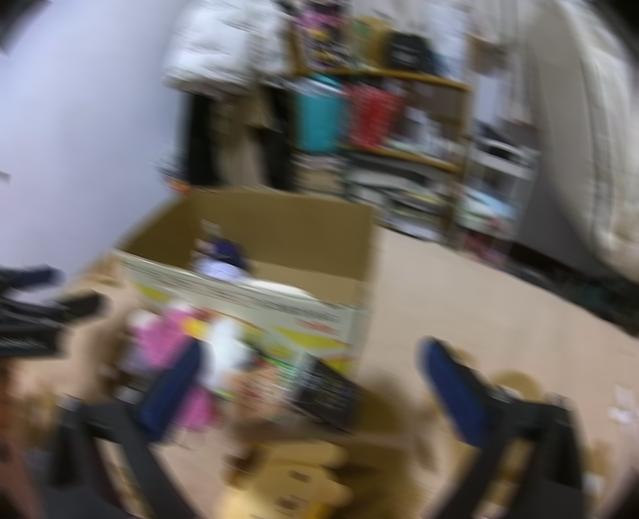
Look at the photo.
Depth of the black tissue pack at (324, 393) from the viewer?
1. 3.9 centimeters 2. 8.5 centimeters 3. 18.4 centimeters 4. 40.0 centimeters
3
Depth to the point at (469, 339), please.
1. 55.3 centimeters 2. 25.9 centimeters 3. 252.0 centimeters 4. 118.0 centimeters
2
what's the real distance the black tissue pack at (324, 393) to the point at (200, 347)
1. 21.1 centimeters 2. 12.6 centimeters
2
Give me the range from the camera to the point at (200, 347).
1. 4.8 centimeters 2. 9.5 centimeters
2
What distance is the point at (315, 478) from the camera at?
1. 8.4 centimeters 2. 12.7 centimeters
2
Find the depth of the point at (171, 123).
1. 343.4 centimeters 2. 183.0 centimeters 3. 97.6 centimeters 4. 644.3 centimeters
3
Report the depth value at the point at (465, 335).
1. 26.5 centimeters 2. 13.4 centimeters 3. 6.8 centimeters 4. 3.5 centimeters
1
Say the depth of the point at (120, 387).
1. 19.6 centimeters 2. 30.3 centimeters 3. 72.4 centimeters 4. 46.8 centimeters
1
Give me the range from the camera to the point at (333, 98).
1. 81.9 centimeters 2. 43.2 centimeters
1
